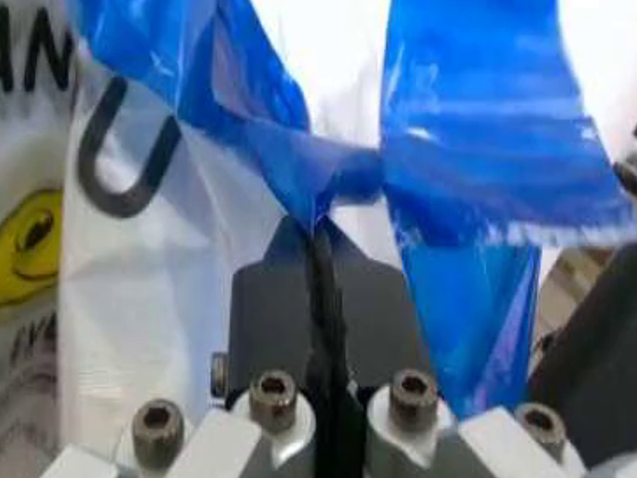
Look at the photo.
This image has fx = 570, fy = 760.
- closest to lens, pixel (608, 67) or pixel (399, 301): Pixel (399, 301).
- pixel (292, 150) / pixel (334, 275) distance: 3 centimetres.
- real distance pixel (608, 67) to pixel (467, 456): 51 centimetres.
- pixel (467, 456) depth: 8 centimetres.
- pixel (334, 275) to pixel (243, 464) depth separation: 5 centimetres.
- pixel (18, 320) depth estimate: 28 centimetres.
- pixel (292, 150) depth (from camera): 15 centimetres.
